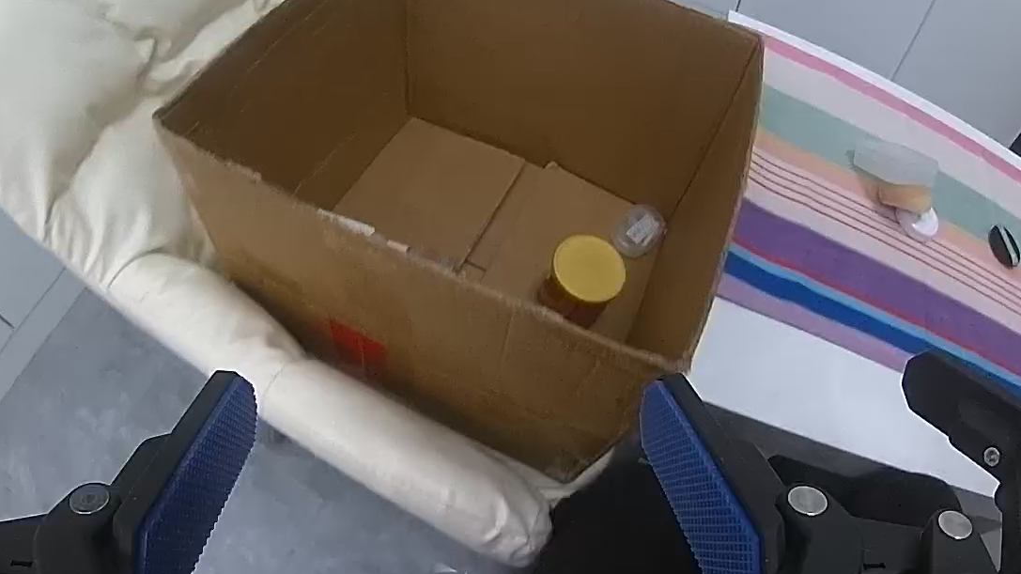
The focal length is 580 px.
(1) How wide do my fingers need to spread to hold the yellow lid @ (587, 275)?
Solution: Roughly 0.06 meters.
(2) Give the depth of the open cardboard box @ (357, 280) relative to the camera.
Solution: The camera is 0.28 meters from the open cardboard box @ (357, 280).
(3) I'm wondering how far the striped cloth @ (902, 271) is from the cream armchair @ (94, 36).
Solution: The distance is about 0.74 meters.
